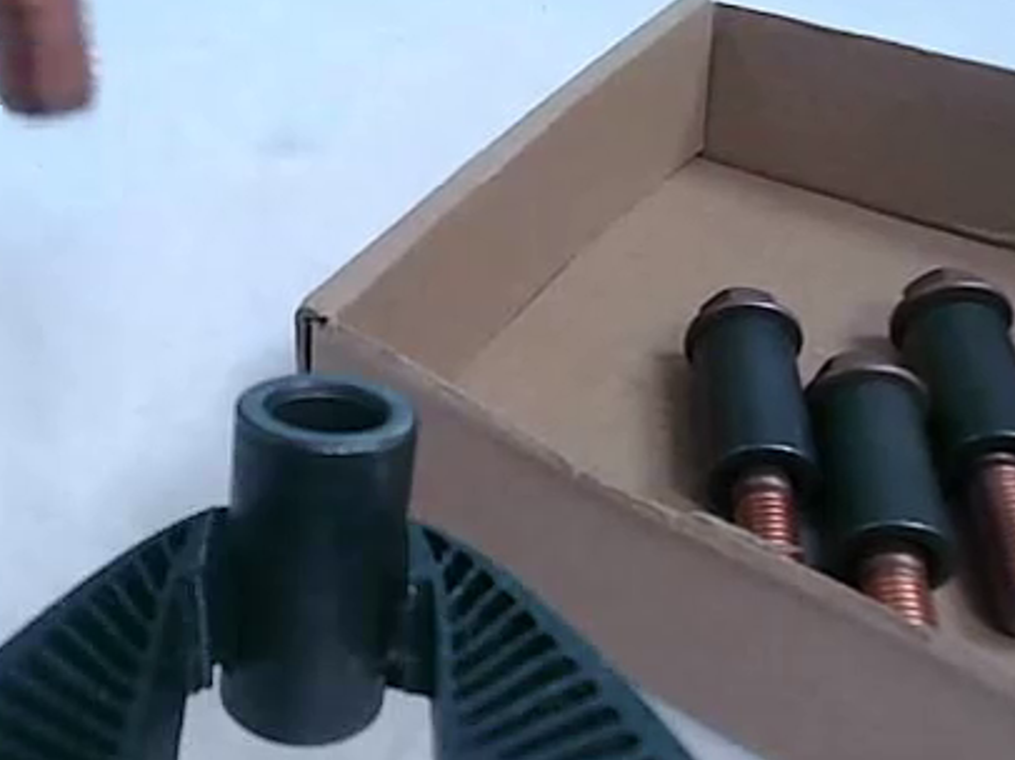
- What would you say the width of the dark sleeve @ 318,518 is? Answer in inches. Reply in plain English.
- To fit around the dark sleeve @ 318,518, the fingers should spread 0.9 inches.
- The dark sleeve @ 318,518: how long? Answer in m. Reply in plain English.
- Physically, the dark sleeve @ 318,518 is about 0.041 meters in length.
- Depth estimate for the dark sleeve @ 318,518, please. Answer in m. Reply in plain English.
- Along the camera's viewing axis, the dark sleeve @ 318,518 is 0.114 meters out.
